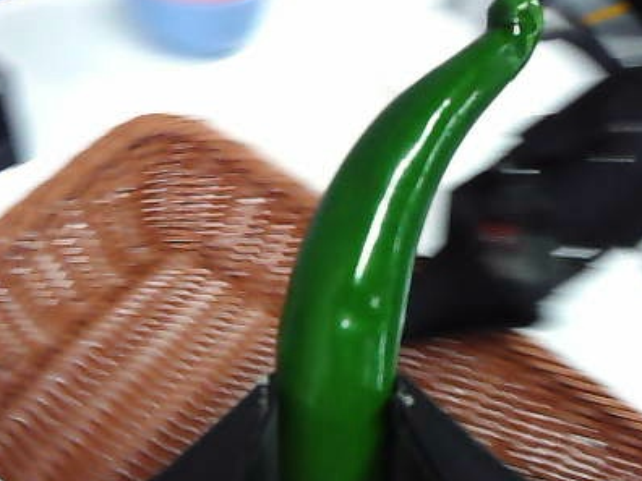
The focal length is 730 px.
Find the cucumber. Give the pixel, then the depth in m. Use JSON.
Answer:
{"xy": [362, 336], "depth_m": 0.115}

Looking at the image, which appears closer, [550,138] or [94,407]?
[550,138]

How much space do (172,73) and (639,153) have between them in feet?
1.734

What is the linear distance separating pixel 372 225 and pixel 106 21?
707 mm

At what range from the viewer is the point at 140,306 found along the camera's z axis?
43.4 cm

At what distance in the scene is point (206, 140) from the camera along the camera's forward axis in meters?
0.429

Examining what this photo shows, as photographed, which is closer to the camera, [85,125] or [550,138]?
[550,138]

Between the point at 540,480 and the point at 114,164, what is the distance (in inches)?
11.09

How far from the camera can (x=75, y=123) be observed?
62.4cm

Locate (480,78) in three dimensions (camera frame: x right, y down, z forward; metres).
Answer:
(0.028, -0.028, 0.129)

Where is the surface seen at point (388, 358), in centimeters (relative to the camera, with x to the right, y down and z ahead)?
(1.1, 1.9, 11.7)

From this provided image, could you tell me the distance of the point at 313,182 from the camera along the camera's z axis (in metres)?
0.607

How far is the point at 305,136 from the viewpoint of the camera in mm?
651

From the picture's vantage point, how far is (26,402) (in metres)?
0.387

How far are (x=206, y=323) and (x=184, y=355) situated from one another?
2.7 centimetres

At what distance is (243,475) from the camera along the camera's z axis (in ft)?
0.312

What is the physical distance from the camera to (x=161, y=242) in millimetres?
450

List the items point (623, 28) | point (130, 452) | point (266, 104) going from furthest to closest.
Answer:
point (266, 104) → point (130, 452) → point (623, 28)
